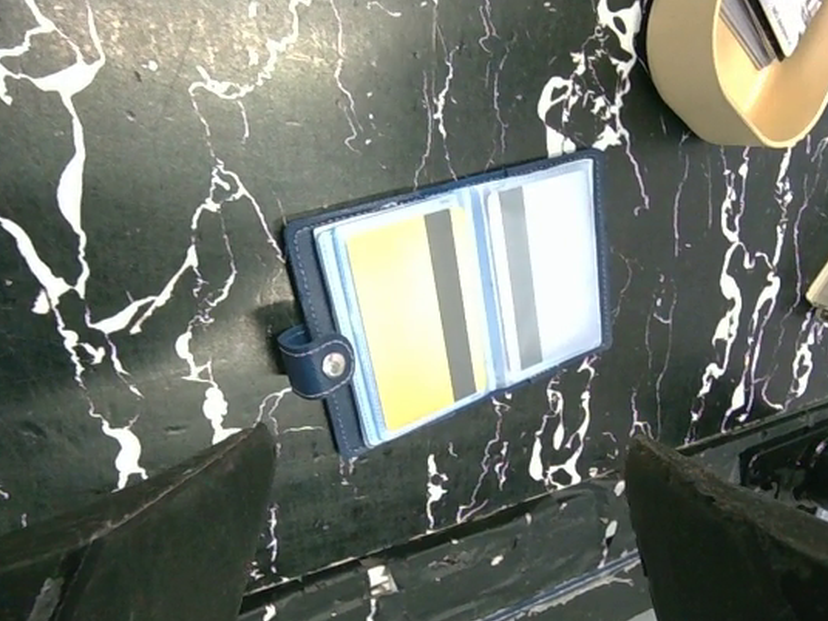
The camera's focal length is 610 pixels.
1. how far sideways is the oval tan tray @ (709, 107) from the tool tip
Right 5 in.
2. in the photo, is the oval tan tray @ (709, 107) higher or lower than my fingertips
Higher.
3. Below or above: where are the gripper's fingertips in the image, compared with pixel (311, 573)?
Above.
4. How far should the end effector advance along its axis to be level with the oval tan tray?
About 7 in.
